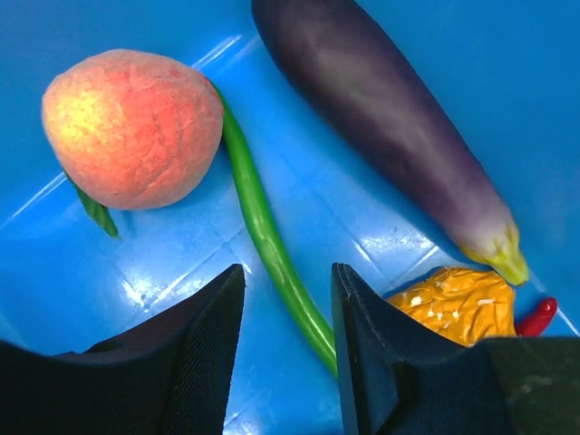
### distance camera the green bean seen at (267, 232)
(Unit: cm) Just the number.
20.2

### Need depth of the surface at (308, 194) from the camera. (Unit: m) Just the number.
0.215

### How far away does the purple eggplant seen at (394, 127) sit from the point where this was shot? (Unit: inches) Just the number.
7.0

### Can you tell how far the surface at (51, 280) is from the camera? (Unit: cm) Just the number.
21.5

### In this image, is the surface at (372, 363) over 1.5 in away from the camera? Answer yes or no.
Yes.

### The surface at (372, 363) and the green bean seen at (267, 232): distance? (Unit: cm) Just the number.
13.9

